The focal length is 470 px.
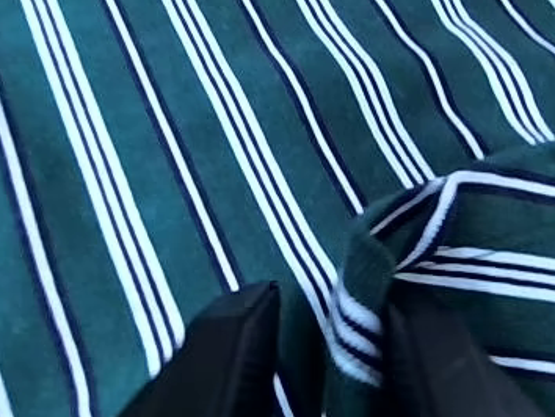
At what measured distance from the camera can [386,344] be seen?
7.6cm

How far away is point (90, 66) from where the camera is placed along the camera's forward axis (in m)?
0.152

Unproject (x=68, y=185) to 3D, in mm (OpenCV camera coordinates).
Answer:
(-54, -6, 134)

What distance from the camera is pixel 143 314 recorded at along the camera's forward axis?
118 mm

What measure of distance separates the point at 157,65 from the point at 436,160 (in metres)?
0.087

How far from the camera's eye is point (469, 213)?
87 millimetres

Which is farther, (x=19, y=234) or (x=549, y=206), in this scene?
(x=19, y=234)

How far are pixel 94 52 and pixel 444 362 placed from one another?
5.39 inches

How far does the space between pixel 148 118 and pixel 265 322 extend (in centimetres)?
8.3

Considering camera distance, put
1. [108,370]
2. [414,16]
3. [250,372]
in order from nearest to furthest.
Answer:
[250,372] < [108,370] < [414,16]

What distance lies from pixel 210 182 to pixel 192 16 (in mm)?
60

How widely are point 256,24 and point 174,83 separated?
0.033 meters

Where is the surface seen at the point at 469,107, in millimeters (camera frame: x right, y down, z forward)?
(55, -29, 133)

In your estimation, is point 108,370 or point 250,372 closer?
point 250,372

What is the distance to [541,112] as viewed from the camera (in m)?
0.130

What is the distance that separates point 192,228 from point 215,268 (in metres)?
0.013

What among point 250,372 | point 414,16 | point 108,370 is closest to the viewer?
point 250,372

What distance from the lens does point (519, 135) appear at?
12.7 cm

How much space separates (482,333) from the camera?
0.276 feet

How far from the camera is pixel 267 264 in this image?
0.121 m

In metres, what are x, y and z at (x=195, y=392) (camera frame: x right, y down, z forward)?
(-0.011, 0.025, 0.066)

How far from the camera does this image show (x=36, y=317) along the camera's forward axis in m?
0.119

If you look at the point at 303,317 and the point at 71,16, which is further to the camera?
the point at 71,16
